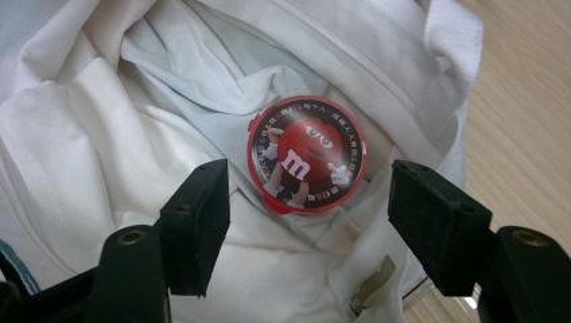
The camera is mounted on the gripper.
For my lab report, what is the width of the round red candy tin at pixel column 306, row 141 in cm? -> approximately 6.3 cm
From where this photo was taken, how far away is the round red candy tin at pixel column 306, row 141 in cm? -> approximately 15.3 cm
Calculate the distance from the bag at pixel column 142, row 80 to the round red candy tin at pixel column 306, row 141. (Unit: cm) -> approximately 15.9 cm
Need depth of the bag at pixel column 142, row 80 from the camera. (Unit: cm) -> approximately 23.3 cm
